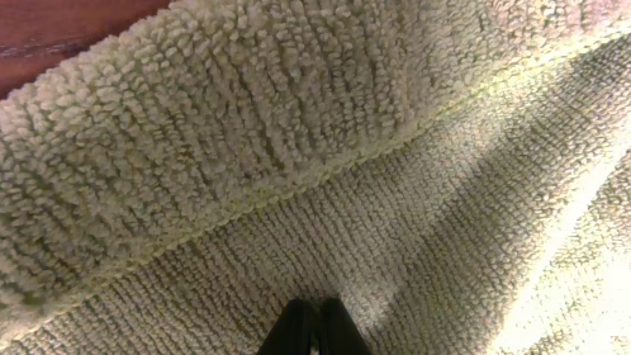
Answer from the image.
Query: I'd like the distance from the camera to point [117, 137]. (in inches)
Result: about 3.0 in
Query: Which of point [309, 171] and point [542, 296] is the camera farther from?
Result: point [542, 296]
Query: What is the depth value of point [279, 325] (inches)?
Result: about 3.1 in
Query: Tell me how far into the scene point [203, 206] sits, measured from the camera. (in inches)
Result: about 3.4 in
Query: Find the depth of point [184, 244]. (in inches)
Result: about 3.5 in
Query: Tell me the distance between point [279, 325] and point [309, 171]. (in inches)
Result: about 1.2 in
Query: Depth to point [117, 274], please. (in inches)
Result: about 3.4 in
